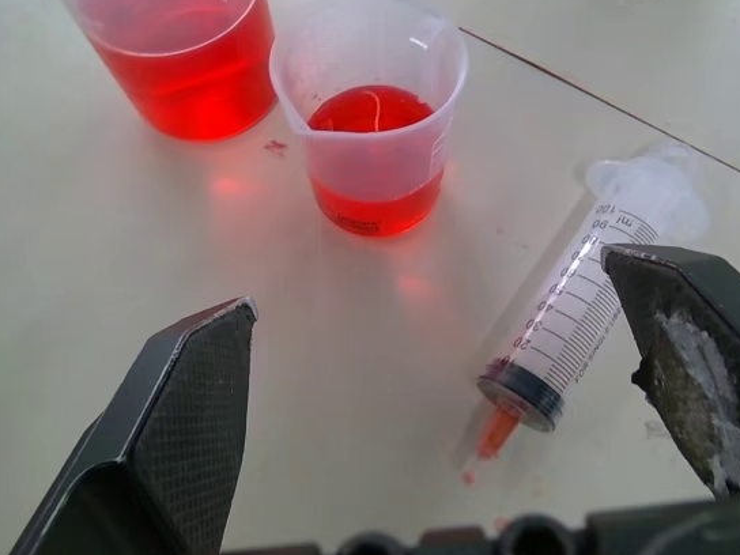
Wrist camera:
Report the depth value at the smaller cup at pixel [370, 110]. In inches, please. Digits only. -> 9.7
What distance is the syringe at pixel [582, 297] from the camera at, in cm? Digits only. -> 23.3
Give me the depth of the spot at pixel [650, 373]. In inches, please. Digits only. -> 3.3
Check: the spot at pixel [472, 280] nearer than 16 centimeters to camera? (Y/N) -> N
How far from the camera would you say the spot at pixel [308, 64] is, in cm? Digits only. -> 22.5
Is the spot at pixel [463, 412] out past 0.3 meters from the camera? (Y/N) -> N
